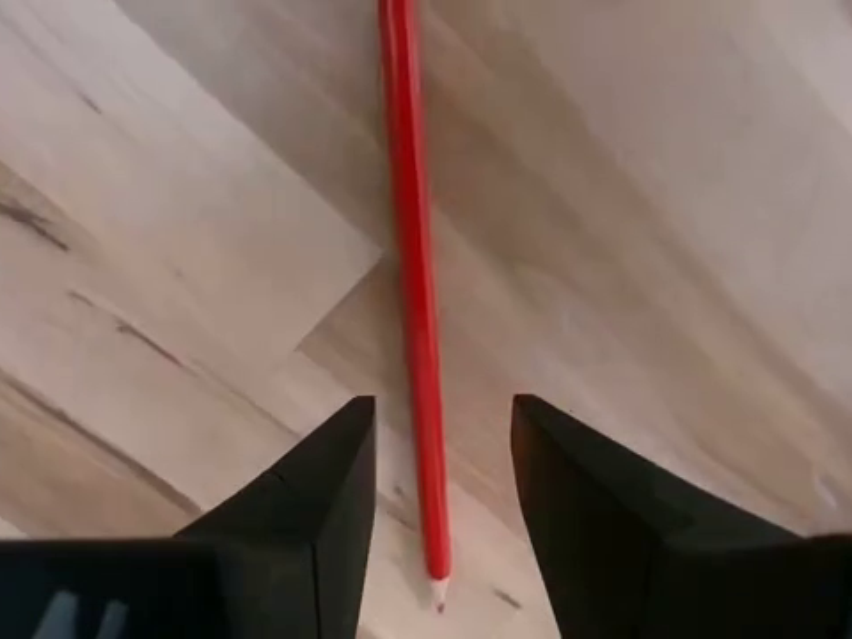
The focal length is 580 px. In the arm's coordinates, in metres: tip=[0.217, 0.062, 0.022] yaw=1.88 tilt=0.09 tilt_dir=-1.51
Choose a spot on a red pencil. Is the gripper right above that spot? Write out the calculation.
Red pencil: at (412, 249)
Spot straight below the gripper: (452, 355)
Offset right in the picture: about -0.010 m
Offset up in the picture: about 0.025 m
Picture right, in the arm's axes = (cos(yaw), sin(yaw)) = (cos(1.88), sin(1.88)) = (-0.304, 0.953)
Picture up, in the arm's axes = (-sin(yaw), cos(yaw)) = (-0.953, -0.304)
Move = offset right * picture right + offset up * picture up = -0.010 * (-0.304, 0.953) + 0.025 * (-0.953, -0.304) = (-0.021, -0.017) m
Target = tip + move = (0.217, 0.062) + (-0.021, -0.017) = (0.196, 0.045) m
Length of the move = sqrt((-0.021)^2 + (-0.017)^2) = 0.027 m
Lined up (within 0.02 m)? 0.027 >= 0.02, so no
